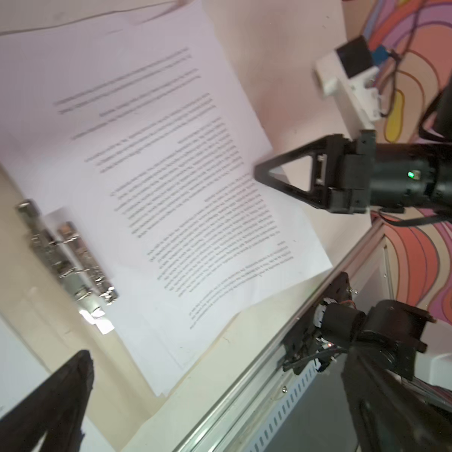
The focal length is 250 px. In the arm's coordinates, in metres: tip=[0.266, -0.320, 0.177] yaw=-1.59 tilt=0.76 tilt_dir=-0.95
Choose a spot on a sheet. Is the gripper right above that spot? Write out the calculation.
Sheet: pixel (116, 123)
Spot straight below the gripper: (98, 278)
Error right in the image ~ 0.018 m
Error up in the image ~ 0.129 m
Image right, in the arm's axes = (cos(yaw), sin(yaw)) = (cos(-1.59), sin(-1.59)) = (-0.019, -1.000)
Image up, in the arm's axes = (-sin(yaw), cos(yaw)) = (1.000, -0.019)
Move = error right * image right + error up * image up = 0.018 * (-0.019, -1.000) + 0.129 * (1.000, -0.019) = (0.129, -0.020) m
Target = tip + move = (0.266, -0.320) + (0.129, -0.020) = (0.395, -0.340) m
Distance to move = sqrt(0.129**2 + (-0.020)**2) = 0.131 m
Lined up (within 0.02 m)? 0.131 >= 0.02, so no
